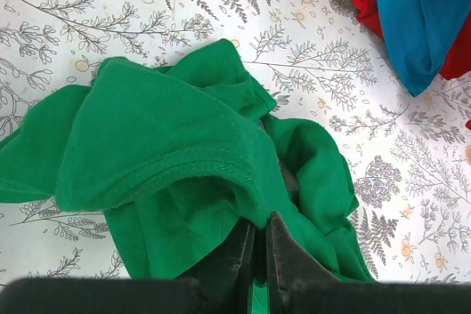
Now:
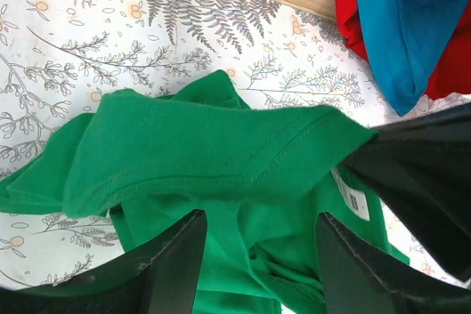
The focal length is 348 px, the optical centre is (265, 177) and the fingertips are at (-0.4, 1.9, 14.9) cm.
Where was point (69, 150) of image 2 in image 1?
[58, 129]
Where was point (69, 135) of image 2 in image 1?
[55, 111]
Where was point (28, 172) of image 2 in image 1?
[3, 152]
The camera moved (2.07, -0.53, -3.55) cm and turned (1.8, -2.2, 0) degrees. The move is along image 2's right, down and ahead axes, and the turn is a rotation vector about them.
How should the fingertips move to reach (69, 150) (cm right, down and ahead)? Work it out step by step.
Match in image 1: (58, 129)
Lens distortion: small
Without the rotation = (58, 129) rotated by (-1.8, 2.2, 0) degrees = (76, 141)
Parallax in y = 141 - 150 = -9 px, too small to triangulate
Depth by eye ≈ 24.3 cm
Right of the camera ≈ -13.9 cm
Down from the camera ≈ -1.9 cm
From the fingertips = (right, down, depth) - fingertips = (-13.9, -1.9, 24.3) - (-0.4, 1.9, 14.9) = (-13.5, -3.8, 9.4) cm
Between the fingers? no
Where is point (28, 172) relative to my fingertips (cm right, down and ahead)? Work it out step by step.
Match in image 1: (3, 152)
Lens distortion: small
Without the rotation = (3, 152) rotated by (-1.8, 2.2, 0) degrees = (24, 164)
Parallax in y = 164 - 172 = -8 px, too small to triangulate
Depth by eye ≈ 23.6 cm
Right of the camera ≈ -16.3 cm
Down from the camera ≈ -0.4 cm
From the fingertips = (right, down, depth) - fingertips = (-16.3, -0.4, 23.6) - (-0.4, 1.9, 14.9) = (-15.9, -2.3, 8.7) cm
Between the fingers? no
